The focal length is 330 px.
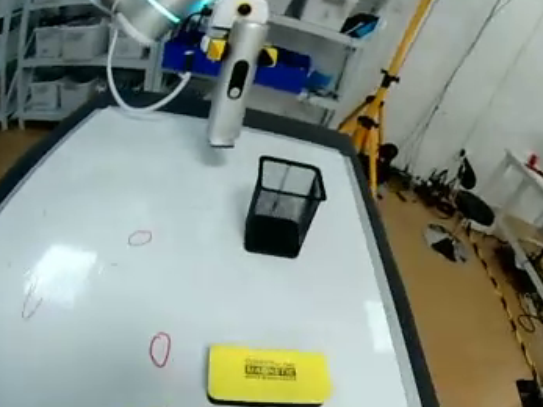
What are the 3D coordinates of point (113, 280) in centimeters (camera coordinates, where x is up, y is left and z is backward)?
(-7.3, 17.9, -33.0)

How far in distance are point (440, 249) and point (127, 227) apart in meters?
2.06

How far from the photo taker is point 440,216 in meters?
2.35

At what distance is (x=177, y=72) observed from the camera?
5.987 feet

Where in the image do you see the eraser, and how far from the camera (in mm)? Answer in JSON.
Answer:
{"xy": [265, 374], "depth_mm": 253}

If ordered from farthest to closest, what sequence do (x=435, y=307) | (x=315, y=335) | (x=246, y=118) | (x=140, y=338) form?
(x=435, y=307), (x=246, y=118), (x=315, y=335), (x=140, y=338)

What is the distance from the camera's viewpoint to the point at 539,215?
2.85 metres

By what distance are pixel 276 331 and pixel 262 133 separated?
0.48m

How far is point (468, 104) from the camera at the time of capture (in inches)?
89.71

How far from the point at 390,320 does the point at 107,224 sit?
15.08 inches

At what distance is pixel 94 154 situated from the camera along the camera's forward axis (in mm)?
518

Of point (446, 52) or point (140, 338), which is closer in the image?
point (140, 338)

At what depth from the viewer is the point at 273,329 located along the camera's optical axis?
325 millimetres

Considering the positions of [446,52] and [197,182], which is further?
[446,52]

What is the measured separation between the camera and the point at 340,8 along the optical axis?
5.304 feet

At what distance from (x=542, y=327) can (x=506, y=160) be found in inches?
49.18

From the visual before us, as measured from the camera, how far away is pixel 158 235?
0.40 meters

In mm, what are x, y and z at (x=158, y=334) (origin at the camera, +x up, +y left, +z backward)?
(-118, 116, -292)

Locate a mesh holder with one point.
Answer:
(280, 205)
